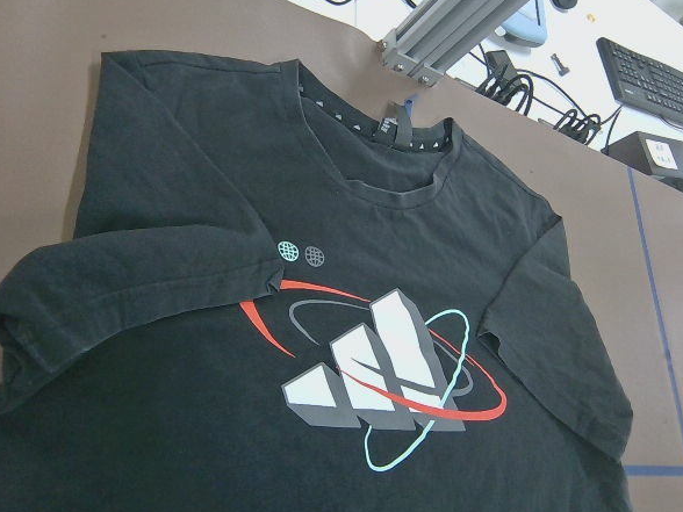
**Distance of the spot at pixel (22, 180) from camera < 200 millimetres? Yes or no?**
no

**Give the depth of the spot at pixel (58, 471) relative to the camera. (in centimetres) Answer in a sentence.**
The spot at pixel (58, 471) is at a depth of 29.3 centimetres.

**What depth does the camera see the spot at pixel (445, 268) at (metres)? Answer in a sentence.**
The spot at pixel (445, 268) has a depth from the camera of 0.497 metres.

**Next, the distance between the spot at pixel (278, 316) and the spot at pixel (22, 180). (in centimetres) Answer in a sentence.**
The estimated distance from the spot at pixel (22, 180) to the spot at pixel (278, 316) is 18.6 centimetres.

